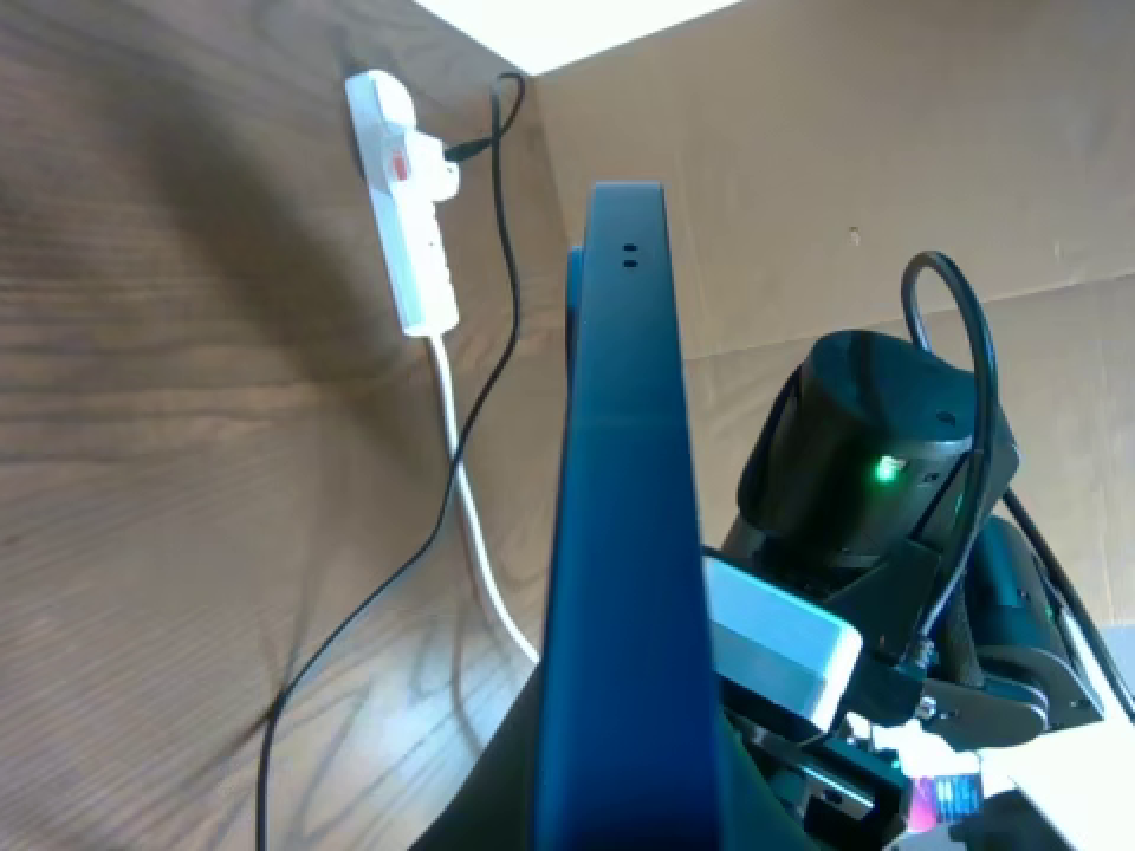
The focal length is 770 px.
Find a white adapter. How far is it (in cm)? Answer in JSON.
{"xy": [410, 173], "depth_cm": 57.5}
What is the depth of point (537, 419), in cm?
84.4
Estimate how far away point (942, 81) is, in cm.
83.6
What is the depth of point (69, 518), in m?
0.33
